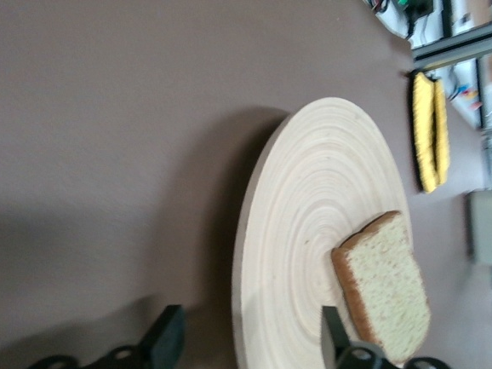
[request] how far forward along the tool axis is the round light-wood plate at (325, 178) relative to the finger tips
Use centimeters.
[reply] 15.1 centimeters.
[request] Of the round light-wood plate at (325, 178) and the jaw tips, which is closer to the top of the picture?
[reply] The round light-wood plate at (325, 178).
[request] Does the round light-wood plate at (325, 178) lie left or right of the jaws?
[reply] Right.
